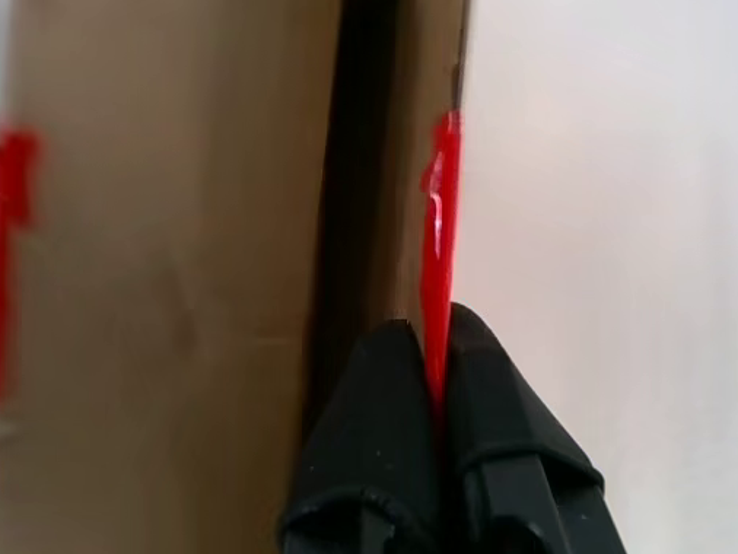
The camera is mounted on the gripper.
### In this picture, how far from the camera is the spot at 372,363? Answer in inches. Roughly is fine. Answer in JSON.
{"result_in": 3}

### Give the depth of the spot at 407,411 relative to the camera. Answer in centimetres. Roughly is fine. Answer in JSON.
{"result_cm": 6}

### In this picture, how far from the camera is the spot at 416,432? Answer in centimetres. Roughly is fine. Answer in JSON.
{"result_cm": 6}

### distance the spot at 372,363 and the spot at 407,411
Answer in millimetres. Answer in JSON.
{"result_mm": 9}

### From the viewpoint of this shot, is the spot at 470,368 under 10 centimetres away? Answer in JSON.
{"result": true}

